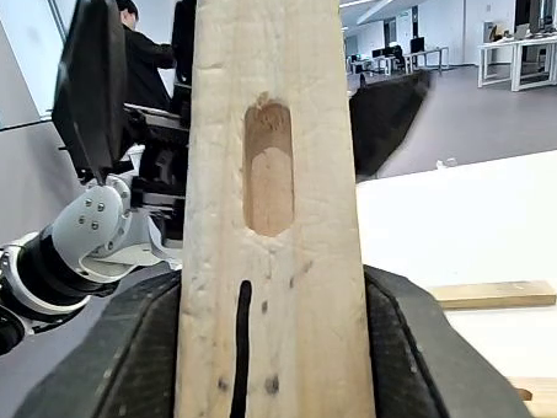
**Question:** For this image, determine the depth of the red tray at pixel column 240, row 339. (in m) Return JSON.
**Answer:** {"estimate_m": null}

**Question:** Depth of the spot at pixel column 55, row 225 from the viewer in m? Return JSON.
**Answer:** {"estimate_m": 0.268}

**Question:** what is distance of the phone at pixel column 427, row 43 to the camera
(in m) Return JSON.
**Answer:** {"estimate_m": null}

**Question:** For this image, determine the depth of the spot at pixel column 314, row 19. (in m) Return JSON.
**Answer:** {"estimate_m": 0.103}

**Question:** Determine whether the spot at pixel column 208, row 12 or the leg at pixel column 271, row 251 is closer to the camera. Return JSON.
**Answer:** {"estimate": "leg at pixel column 271, row 251"}

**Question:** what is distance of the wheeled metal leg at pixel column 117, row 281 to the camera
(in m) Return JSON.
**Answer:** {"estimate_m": null}

